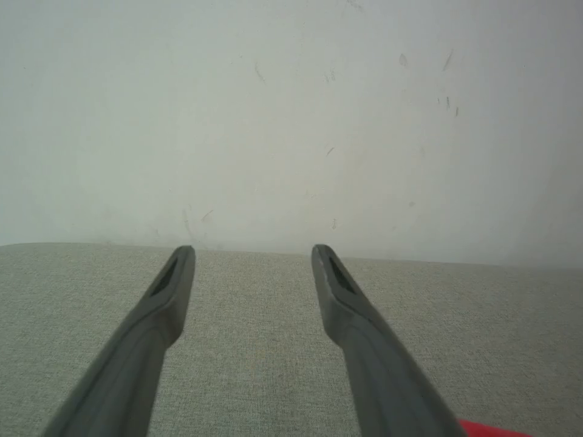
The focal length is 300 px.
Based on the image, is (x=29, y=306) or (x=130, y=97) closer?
(x=29, y=306)

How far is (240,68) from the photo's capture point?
41.5 centimetres

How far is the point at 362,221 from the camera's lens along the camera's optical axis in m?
0.54

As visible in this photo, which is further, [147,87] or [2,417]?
[147,87]

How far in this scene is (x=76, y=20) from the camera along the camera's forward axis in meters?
0.37

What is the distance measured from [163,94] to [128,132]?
0.09m

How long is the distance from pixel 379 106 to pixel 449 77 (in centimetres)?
10.4

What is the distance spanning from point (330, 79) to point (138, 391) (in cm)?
44.8

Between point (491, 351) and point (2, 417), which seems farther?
point (491, 351)

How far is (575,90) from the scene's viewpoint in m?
0.46

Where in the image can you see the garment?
(490, 430)

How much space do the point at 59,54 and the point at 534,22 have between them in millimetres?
668

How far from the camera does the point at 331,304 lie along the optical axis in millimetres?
78

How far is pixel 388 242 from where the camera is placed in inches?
22.33

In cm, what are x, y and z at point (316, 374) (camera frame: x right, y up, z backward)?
(1.8, -11.8, -23.0)

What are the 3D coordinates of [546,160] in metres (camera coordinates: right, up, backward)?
(0.414, 0.095, -0.508)

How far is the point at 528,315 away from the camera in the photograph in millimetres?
326

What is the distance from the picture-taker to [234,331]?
261mm
